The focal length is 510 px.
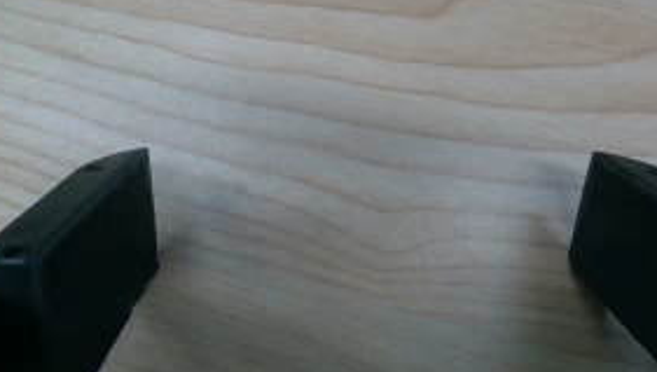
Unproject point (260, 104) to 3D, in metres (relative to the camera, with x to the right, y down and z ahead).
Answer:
(-0.016, -0.019, 0.116)

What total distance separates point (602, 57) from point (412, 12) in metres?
0.05

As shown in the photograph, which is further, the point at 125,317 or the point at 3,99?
the point at 3,99

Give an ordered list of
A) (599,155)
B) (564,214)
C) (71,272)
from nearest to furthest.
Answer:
(71,272) < (599,155) < (564,214)

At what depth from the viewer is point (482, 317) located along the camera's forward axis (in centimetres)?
9.8

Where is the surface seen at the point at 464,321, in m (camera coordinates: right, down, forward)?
(0.025, 0.025, 0.098)

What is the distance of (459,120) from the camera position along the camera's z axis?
4.55 inches

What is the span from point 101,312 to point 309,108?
0.06m

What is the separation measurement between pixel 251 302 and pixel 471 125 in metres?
0.06

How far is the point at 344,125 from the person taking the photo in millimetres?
114

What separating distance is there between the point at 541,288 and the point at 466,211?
2.0 centimetres

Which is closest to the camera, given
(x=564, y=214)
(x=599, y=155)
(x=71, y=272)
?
(x=71, y=272)

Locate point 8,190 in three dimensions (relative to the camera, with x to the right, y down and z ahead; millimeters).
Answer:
(-68, 1, 106)

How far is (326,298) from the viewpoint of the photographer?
9.9 centimetres

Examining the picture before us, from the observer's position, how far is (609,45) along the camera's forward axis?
12.5 centimetres

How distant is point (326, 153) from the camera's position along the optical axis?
0.11m

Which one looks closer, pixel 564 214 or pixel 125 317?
pixel 125 317

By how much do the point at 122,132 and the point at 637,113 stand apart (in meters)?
0.12

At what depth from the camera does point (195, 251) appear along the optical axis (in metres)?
0.10

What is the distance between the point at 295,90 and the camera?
118 millimetres

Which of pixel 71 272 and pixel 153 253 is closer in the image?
pixel 71 272

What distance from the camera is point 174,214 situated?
4.12 inches

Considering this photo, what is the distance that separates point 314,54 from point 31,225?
7.7 centimetres
